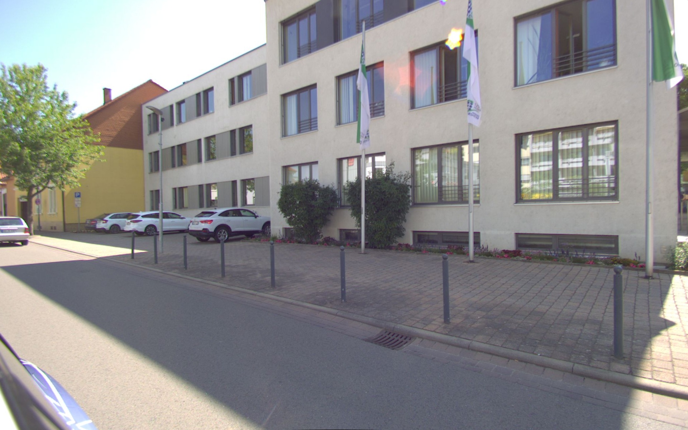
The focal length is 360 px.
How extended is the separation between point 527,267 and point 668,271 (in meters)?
2.49

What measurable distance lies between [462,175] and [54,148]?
27.6m

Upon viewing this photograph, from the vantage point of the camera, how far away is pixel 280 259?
10.7 m

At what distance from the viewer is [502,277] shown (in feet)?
23.7

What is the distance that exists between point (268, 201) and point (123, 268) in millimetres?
11349

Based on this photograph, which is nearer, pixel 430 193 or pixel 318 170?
pixel 430 193

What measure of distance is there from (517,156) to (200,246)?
12.6m

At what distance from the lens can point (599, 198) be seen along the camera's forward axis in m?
9.17

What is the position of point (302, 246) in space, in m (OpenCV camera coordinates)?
(-1.38, 1.21, 13.66)

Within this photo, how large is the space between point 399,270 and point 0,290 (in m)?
8.29

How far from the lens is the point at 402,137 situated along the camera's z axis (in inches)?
492

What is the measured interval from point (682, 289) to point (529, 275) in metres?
2.30

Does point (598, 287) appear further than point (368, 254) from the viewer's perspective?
No

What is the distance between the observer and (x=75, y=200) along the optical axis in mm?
27887

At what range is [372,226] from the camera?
11.5 metres

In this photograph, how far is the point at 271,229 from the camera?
17.2 meters

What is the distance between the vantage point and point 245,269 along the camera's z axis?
30.5ft

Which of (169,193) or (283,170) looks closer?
(283,170)

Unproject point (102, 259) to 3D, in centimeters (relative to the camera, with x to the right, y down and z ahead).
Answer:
(-797, 150, 1207)

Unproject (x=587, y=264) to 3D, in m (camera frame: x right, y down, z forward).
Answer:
(5.51, 1.09, 7.93)

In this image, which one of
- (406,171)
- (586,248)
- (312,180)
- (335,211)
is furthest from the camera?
(335,211)

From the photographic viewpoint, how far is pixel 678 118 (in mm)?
8007

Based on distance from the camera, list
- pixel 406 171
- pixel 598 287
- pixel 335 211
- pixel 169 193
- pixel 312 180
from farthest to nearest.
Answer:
pixel 169 193 > pixel 335 211 > pixel 312 180 > pixel 406 171 > pixel 598 287
